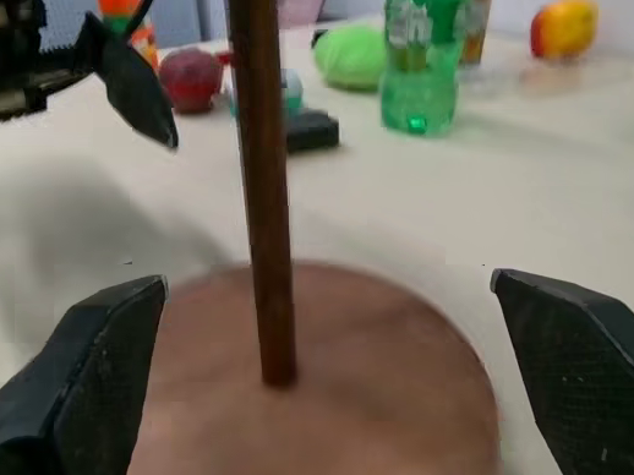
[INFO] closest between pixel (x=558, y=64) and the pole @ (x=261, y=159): the pole @ (x=261, y=159)
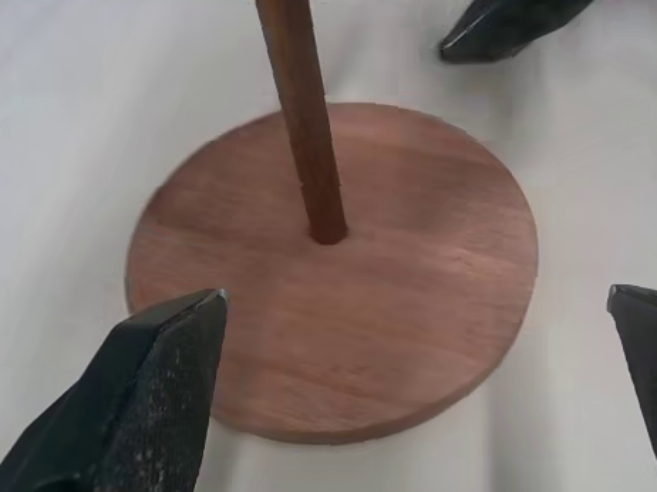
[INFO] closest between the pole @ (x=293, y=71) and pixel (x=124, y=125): the pole @ (x=293, y=71)
